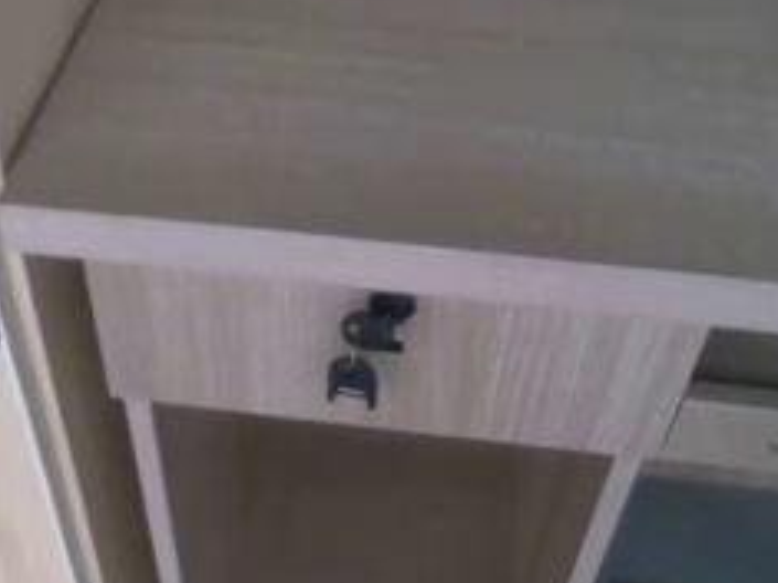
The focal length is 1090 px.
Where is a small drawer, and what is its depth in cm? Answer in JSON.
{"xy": [514, 375], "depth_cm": 49.4}
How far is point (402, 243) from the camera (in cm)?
42.9
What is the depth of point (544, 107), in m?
0.49
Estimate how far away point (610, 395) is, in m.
0.50
